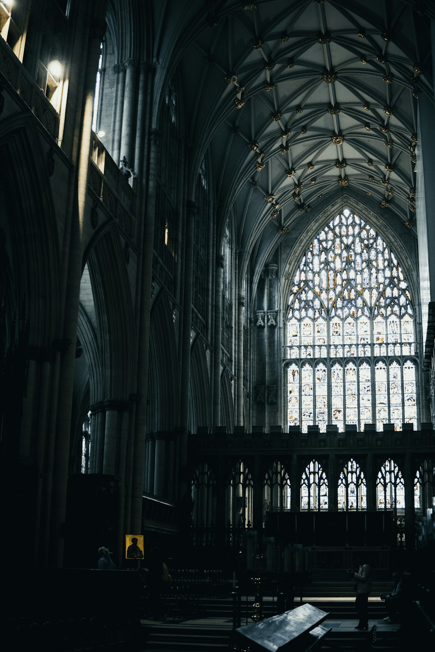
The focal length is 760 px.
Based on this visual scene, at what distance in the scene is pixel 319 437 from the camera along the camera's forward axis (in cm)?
2406

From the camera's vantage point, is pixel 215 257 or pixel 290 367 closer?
pixel 215 257

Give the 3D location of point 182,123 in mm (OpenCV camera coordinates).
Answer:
(-1237, -7064, 26406)

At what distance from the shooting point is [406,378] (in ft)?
119

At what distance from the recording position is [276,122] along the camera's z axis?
104 ft

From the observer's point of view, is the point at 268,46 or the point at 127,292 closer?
the point at 127,292

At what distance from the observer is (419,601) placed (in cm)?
763

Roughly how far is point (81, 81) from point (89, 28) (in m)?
1.46

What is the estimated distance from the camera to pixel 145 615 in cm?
1441

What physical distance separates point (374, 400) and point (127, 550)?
21758 mm

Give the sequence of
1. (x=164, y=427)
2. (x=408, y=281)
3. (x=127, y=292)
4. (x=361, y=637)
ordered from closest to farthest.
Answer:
1. (x=361, y=637)
2. (x=127, y=292)
3. (x=164, y=427)
4. (x=408, y=281)

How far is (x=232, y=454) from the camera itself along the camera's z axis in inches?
958

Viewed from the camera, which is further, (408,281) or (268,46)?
(408,281)

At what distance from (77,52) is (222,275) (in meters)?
16.2

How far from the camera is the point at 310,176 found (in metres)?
36.7

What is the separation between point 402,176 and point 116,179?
62.1ft

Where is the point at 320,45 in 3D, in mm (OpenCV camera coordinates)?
(3839, -10418, 28125)

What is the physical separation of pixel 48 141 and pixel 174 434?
11672 mm

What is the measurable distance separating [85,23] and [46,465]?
32.2 feet

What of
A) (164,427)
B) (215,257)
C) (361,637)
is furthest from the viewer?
(215,257)

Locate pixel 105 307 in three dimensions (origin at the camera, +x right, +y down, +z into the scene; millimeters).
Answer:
(-2869, -483, 19312)

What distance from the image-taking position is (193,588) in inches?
653

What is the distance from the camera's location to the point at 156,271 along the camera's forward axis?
74.2 feet
